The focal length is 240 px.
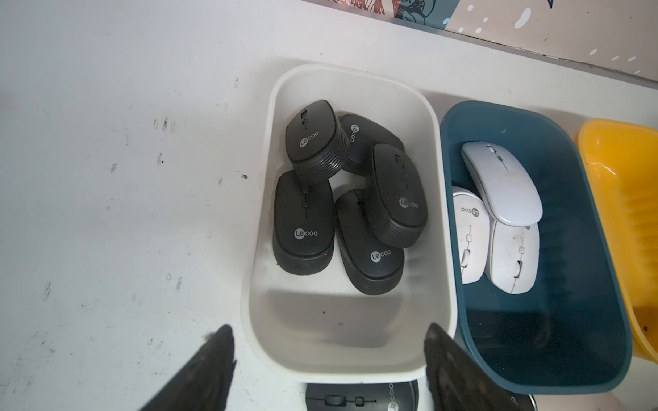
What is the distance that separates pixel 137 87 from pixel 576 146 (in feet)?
1.596

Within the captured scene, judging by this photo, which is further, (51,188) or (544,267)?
(544,267)

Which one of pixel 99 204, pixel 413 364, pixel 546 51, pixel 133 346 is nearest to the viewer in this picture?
pixel 413 364

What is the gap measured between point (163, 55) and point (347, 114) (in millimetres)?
223

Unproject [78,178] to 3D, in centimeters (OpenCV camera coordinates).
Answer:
(-23.5, -2.4, 22.7)

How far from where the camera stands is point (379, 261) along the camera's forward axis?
8.86 inches

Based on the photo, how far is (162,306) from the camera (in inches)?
8.40

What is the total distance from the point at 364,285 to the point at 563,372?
0.183 metres

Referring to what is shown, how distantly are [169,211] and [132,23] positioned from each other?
0.227m

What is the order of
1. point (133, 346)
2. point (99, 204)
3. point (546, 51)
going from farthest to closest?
point (546, 51)
point (99, 204)
point (133, 346)

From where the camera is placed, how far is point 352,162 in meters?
0.259

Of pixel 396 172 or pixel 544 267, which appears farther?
pixel 544 267

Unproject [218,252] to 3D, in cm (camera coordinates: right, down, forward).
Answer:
(-10.5, 4.2, 23.3)

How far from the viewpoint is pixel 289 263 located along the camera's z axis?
22.1 cm

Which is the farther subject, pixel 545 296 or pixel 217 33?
pixel 217 33

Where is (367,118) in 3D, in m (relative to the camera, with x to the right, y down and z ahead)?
(0.046, -0.096, 0.281)

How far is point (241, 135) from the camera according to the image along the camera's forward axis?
268 mm

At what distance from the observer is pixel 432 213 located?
225mm

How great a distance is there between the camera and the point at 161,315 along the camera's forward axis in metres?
0.211

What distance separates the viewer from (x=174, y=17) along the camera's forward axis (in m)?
0.294

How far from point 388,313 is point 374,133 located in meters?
0.175

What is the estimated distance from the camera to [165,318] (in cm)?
21.1

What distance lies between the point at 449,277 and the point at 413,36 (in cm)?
33.7
